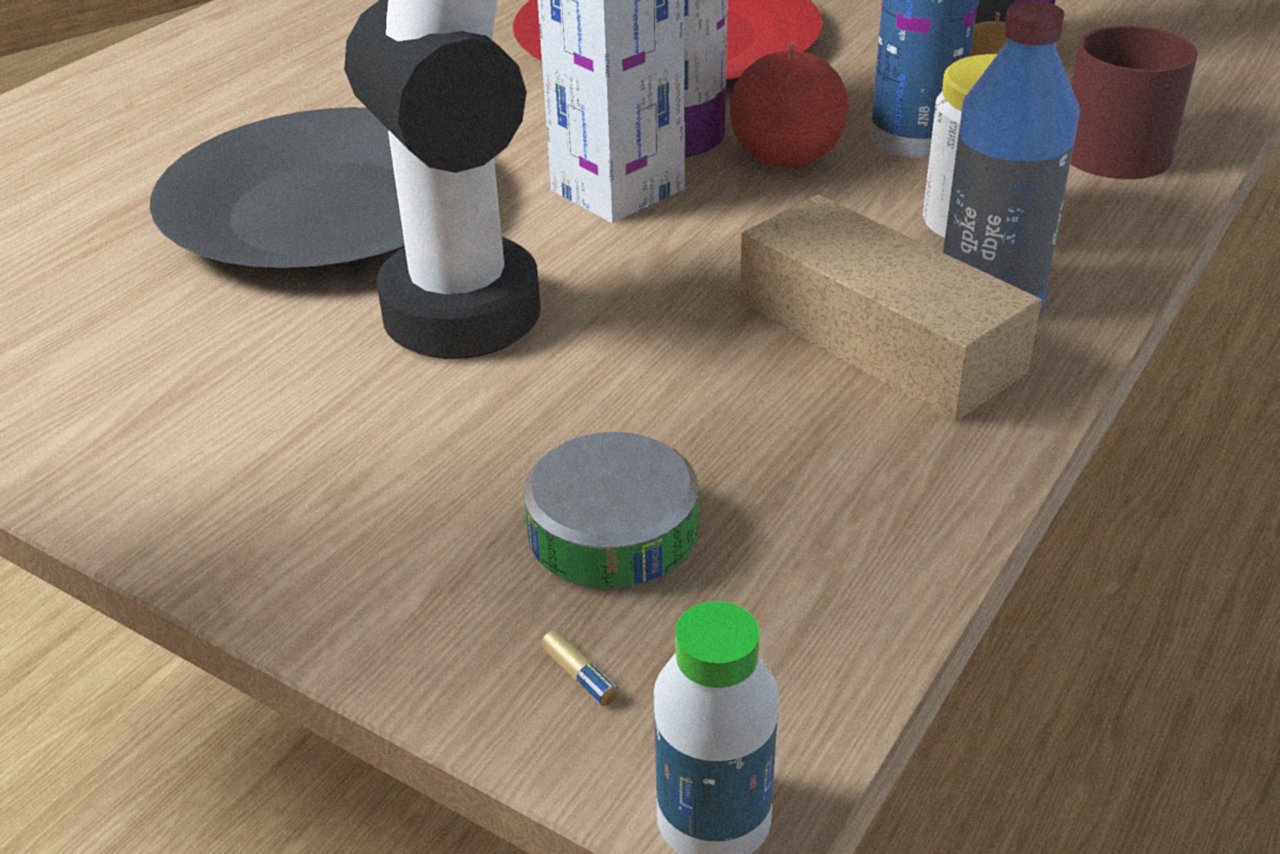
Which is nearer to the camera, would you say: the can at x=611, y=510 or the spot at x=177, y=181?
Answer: The can at x=611, y=510.
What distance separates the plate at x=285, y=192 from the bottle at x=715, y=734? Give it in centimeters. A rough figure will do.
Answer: 62 cm.
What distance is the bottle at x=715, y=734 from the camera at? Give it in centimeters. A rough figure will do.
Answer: 49 cm.
